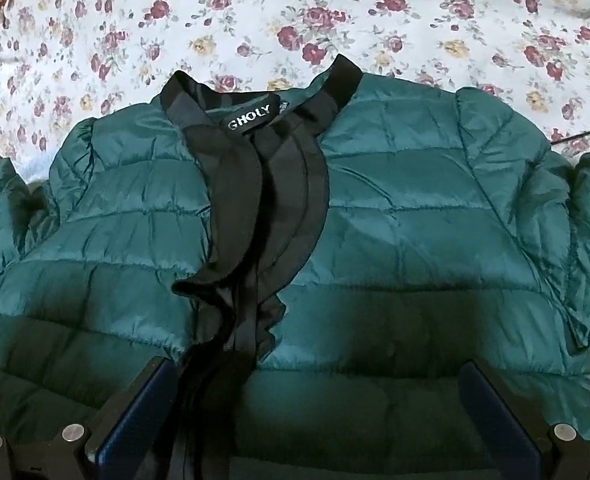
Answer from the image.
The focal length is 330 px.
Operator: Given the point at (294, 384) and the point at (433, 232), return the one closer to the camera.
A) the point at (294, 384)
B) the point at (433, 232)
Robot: A
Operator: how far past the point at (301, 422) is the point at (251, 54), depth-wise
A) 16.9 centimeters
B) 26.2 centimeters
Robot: A
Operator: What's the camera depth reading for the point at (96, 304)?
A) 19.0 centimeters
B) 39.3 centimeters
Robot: A
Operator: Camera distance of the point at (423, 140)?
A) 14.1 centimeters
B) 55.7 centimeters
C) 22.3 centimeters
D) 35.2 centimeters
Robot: C
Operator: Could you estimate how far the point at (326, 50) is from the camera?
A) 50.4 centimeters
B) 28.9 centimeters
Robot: B
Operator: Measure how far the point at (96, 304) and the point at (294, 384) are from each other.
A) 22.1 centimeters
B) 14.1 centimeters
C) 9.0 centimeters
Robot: B
